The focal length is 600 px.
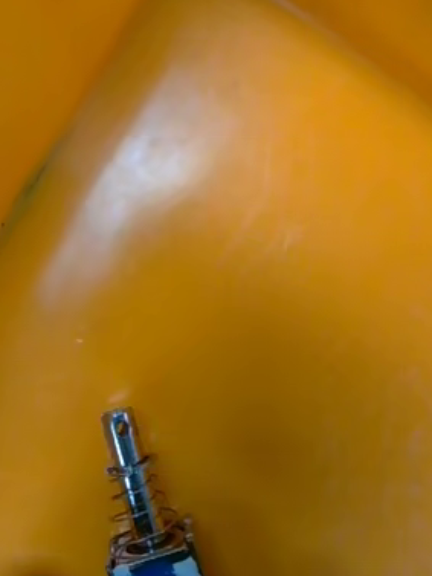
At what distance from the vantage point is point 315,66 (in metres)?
0.112

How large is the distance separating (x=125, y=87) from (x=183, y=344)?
0.156 feet

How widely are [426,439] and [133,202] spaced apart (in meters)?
0.070

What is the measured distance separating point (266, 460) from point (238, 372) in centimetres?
1.8

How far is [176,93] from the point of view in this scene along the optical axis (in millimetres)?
110

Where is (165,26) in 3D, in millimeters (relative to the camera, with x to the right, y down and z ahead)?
(-9, -47, 109)

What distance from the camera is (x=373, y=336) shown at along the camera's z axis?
0.372 feet

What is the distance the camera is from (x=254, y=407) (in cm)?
11.1

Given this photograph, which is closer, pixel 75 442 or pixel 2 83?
pixel 2 83

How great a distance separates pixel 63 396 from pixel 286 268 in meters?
0.047

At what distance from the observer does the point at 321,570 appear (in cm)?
11.3

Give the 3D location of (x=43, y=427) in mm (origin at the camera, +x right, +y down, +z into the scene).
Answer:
(-32, 26, 108)

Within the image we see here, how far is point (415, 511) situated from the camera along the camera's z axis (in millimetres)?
114

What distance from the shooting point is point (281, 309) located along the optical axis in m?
0.112

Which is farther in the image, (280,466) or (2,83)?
(280,466)

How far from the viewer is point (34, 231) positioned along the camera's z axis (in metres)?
0.107

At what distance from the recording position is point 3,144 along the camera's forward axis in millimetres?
92

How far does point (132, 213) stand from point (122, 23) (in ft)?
0.107

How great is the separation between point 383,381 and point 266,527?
0.035 metres

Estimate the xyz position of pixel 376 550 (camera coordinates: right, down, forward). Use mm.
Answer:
(30, 50, 114)

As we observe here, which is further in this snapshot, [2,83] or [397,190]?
[397,190]
